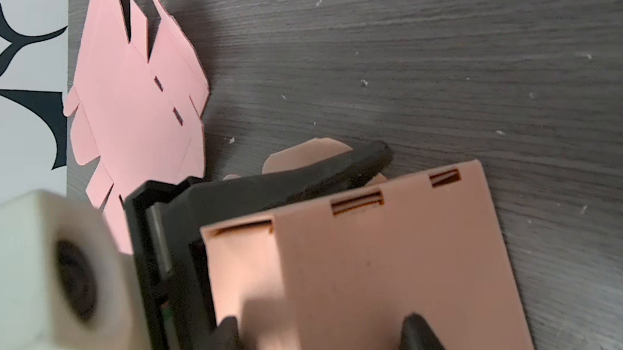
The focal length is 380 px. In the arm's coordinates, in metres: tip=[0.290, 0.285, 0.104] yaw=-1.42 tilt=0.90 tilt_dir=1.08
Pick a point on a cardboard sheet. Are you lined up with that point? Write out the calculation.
Cardboard sheet: pixel (139, 93)
Spot straight below the gripper: (320, 335)
Error right in the picture ≈ -0.317 m
Error up in the picture ≈ 0.080 m
Picture right, in the arm's axes = (cos(yaw), sin(yaw)) = (cos(-1.42), sin(-1.42)) = (0.150, -0.989)
Picture up, in the arm's axes = (-sin(yaw), cos(yaw)) = (0.989, 0.150)
Move = error right × picture right + error up × picture up = -0.317 × (0.150, -0.989) + 0.080 × (0.989, 0.150) = (0.032, 0.326) m
Goal = tip + move = (0.290, 0.285) + (0.032, 0.326) = (0.322, 0.611) m
Distance to move = √(0.032² + 0.326²) = 0.328 m
Lined up (within 0.02 m)? 0.328 ≥ 0.02, so no
